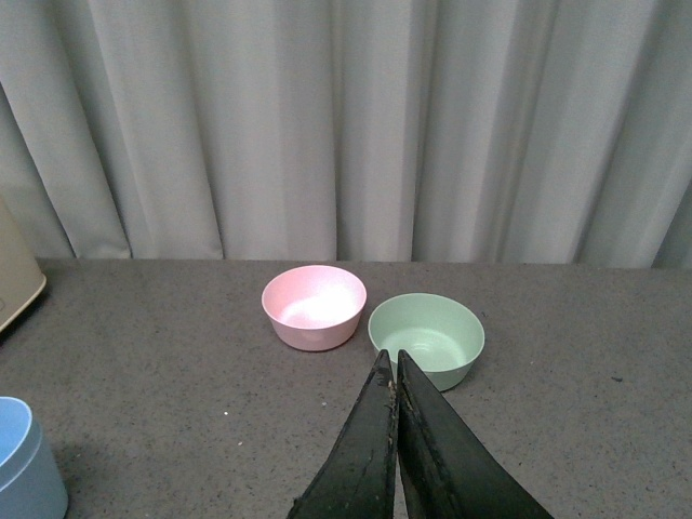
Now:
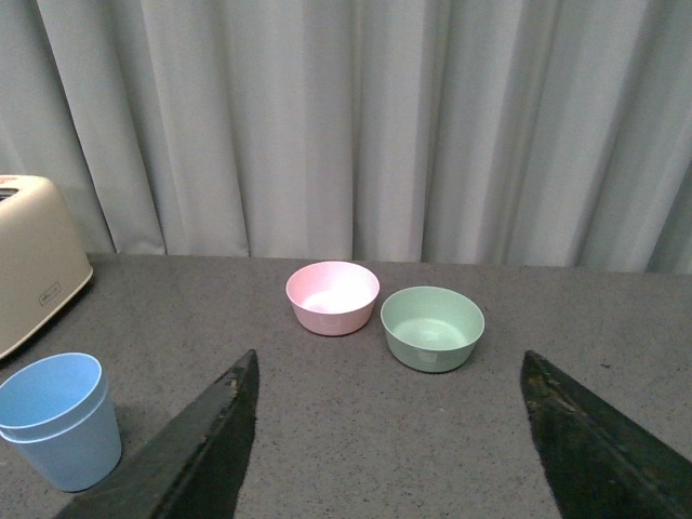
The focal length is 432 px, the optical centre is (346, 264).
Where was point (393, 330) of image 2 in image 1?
[381, 344]
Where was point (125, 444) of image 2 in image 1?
[74, 496]
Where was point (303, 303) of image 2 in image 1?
[280, 316]
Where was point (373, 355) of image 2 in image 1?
[360, 373]
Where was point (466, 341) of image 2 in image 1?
[464, 356]
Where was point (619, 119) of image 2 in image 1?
[627, 102]
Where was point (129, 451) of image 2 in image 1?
[77, 504]
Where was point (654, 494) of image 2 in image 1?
on the gripper
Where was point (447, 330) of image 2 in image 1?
[442, 341]
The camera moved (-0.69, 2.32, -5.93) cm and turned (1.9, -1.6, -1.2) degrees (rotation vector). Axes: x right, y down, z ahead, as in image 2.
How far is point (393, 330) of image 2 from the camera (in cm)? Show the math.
Same point in image 1: (381, 344)
Lens distortion: small
With the camera's turn undone = (381, 344) rotated by (-1.9, 1.6, 1.2) degrees = (392, 360)
Parallax in y = 360 − 330 = 30 px
Pixels from centre = 360 − 264 = 96 px
Depth = (focal length × move down − pixels from centre × move ahead) / parallax = (432 × 2.32 − 96 × (-5.93)) / 30 = (1002.24 − (-569.28)) / 30 = 1571.52 / 30 = 52.4 cm
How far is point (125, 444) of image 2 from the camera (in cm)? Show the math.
Same point in image 1: (74, 496)
Lens distortion: small
With the camera's turn undone = (74, 496) rotated by (-1.9, 1.6, 1.2) degrees = (81, 505)
Parallax in y = 505 − 444 = 61 px
Pixels from centre = 505 − 264 = 241 px
Depth = (focal length × move down − pixels from centre × move ahead) / parallax = (432 × 2.32 − 241 × (-5.93)) / 61 = (1002.24 − (-1429.13)) / 61 = 2431.37 / 61 = 39.9 cm
